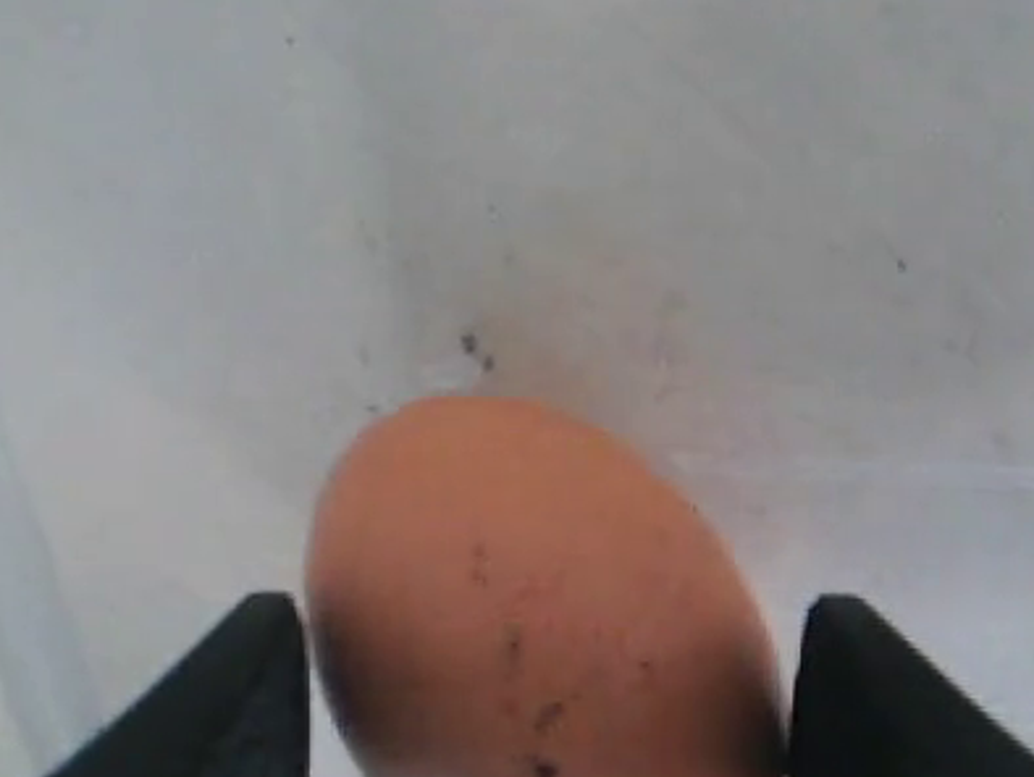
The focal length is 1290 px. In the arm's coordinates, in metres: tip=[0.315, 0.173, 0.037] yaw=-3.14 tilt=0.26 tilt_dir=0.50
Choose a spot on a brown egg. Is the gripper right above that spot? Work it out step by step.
Brown egg: at (539, 657)
Where the gripper would land: (557, 685)
Offset right in the image ≈ -0.001 m
Offset up in the image ≈ 0.007 m
Image right, in the arm's axes = (cos(yaw), sin(yaw)) = (cos(-3.14), sin(-3.14)) = (-1.000, -0.002)
Image up, in the arm's axes = (-sin(yaw), cos(yaw)) = (0.002, -1.000)
Move = offset right × image right + offset up × image up = -0.001 × (-1.000, -0.002) + 0.007 × (0.002, -1.000) = (0.001, -0.007) m
New position = tip + move = (0.315, 0.173) + (0.001, -0.007) = (0.316, 0.166) m
Distance to move = √(0.001² + (-0.007)²) = 0.007 m
Lined up (within 0.02 m)? 0.007 < 0.02, so yes
